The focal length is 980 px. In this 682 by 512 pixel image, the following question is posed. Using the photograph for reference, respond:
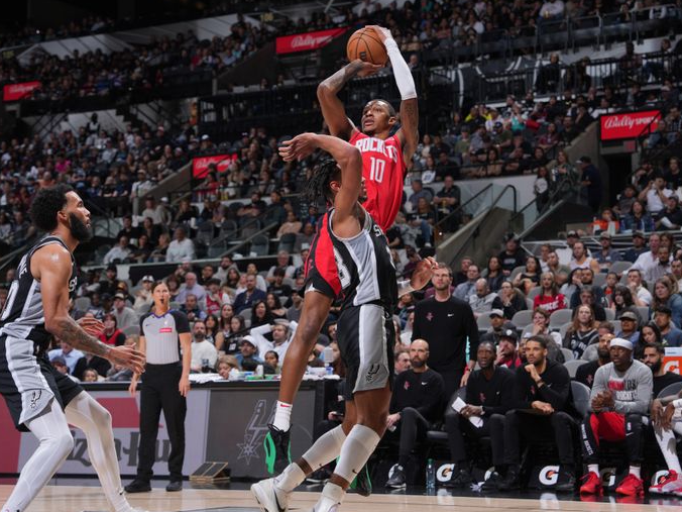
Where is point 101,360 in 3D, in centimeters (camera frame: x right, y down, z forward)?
(-338, 146, 1381)

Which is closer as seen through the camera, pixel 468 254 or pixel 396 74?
pixel 396 74

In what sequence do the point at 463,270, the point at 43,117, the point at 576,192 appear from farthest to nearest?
the point at 43,117 → the point at 576,192 → the point at 463,270

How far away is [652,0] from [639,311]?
561 inches

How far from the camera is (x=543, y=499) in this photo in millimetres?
8320

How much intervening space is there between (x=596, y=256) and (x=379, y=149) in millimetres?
10221

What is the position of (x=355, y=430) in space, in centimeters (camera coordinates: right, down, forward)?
(8, 100, 559)

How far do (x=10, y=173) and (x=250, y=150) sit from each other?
30.9 ft

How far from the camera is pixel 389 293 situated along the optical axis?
5711mm

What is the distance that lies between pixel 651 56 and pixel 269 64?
12905mm

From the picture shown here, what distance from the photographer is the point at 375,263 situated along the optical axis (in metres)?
5.64

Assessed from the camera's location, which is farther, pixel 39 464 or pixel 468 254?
pixel 468 254

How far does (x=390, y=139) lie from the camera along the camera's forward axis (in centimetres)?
631

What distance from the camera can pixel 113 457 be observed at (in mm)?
6117

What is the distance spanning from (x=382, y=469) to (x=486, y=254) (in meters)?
8.69

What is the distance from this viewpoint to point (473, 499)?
8305 millimetres

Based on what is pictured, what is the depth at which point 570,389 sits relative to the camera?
9758mm

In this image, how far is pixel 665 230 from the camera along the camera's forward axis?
15938 millimetres

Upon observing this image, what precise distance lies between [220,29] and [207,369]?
2511 centimetres

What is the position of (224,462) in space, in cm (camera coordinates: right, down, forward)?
(-129, 228, 1086)

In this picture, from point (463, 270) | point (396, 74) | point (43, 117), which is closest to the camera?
point (396, 74)

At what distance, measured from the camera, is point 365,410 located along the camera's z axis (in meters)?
5.59

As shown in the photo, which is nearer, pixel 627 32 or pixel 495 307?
pixel 495 307
